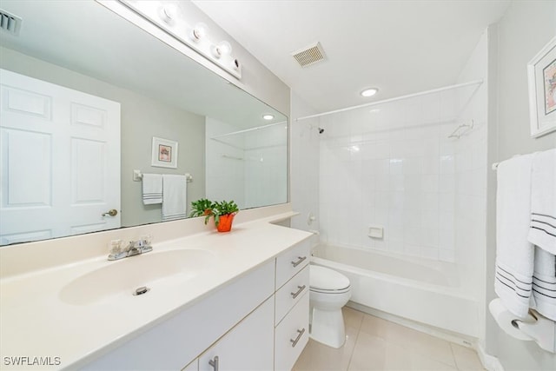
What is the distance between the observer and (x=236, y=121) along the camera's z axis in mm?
1432

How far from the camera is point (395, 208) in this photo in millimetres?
2205

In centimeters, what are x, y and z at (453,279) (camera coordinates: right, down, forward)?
(164, 87, 175)

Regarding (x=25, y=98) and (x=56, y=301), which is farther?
(x=25, y=98)

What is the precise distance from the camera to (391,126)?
2.22 meters

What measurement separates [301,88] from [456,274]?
7.69ft

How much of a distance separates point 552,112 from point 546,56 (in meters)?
0.25

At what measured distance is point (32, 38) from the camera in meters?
0.66

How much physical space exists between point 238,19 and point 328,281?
190 cm

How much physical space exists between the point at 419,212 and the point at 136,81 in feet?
8.73

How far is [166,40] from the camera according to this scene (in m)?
0.97

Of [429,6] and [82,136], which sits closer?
[82,136]

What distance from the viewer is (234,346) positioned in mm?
671

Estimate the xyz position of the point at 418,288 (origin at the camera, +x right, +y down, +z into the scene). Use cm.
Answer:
(106, 77, 142)

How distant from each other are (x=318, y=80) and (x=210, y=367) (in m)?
2.10

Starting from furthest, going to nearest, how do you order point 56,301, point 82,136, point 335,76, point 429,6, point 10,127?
point 335,76 > point 429,6 > point 82,136 > point 10,127 > point 56,301

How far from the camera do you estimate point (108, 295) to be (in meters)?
0.69

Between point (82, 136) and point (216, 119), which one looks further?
point (216, 119)

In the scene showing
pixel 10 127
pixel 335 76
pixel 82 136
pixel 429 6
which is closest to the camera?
pixel 10 127

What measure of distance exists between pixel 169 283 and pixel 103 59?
1.01m

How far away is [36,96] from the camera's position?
2.16 ft

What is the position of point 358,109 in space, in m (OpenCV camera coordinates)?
(1.02, -0.96, 2.39)

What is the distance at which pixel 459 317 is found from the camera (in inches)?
51.4
